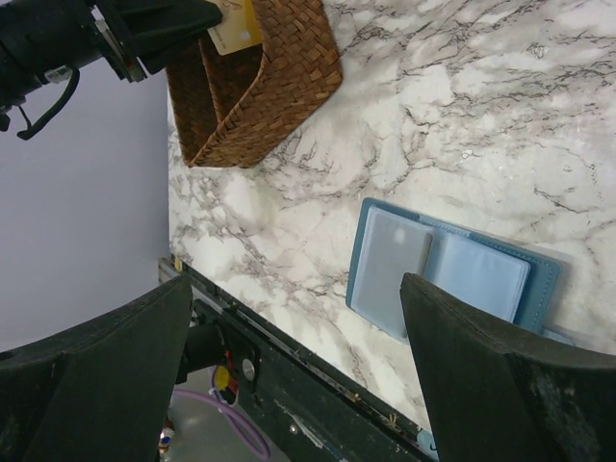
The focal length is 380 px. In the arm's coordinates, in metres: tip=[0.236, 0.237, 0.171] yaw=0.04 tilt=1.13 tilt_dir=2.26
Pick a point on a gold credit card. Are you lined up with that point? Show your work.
Gold credit card: pixel (238, 33)
Going straight down, the gripper lands at: (479, 252)
Offset right in the image ~ -0.186 m
Offset up in the image ~ 0.183 m
Image right, in the arm's axes = (cos(yaw), sin(yaw)) = (cos(0.04), sin(0.04)) = (0.999, 0.040)
Image up, in the arm's axes = (-sin(yaw), cos(yaw)) = (-0.040, 0.999)
Move = offset right * image right + offset up * image up = -0.186 * (0.999, 0.040) + 0.183 * (-0.040, 0.999) = (-0.193, 0.175) m
Goal = tip + move = (0.236, 0.237) + (-0.193, 0.175) = (0.043, 0.412) m
Distance to move = sqrt((-0.193)**2 + 0.175**2) = 0.261 m
Lined up (within 0.02 m)? 0.261 >= 0.02, so no
